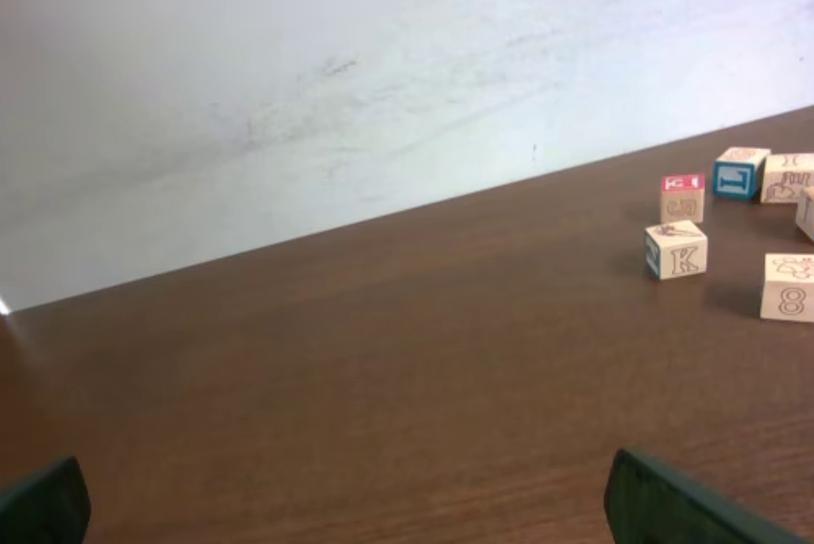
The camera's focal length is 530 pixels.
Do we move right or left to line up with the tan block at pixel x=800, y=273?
right
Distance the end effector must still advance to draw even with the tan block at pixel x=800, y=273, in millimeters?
209
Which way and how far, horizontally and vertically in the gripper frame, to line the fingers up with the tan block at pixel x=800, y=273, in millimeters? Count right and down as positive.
261, 51
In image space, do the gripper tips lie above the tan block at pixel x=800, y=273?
no
